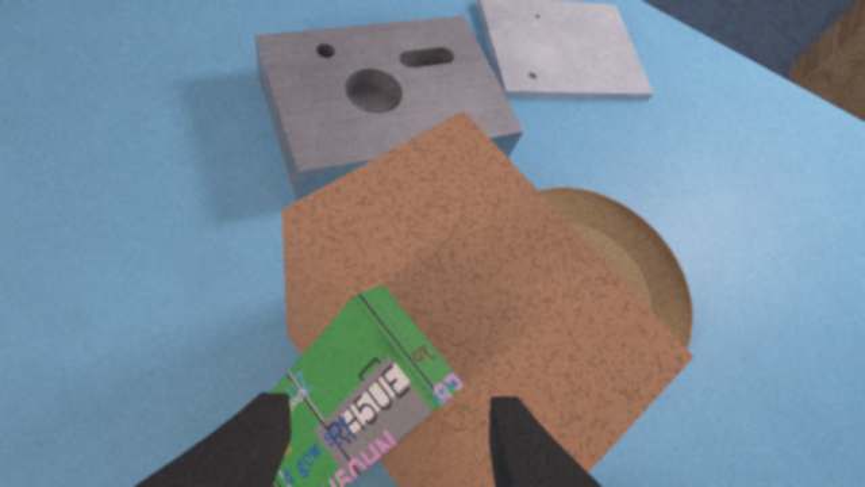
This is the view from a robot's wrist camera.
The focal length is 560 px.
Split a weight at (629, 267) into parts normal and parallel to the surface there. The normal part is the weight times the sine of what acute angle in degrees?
89 degrees
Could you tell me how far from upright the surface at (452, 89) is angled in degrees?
90 degrees
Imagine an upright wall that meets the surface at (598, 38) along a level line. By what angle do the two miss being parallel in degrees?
90 degrees
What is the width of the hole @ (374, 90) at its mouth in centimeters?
4.0 cm
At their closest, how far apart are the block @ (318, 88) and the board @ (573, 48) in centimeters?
2.5 cm
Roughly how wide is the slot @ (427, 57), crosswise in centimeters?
1.6 cm
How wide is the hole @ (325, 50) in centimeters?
1.3 cm
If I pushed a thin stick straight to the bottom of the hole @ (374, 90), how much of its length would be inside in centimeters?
2.0 cm
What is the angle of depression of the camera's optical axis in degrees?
60 degrees
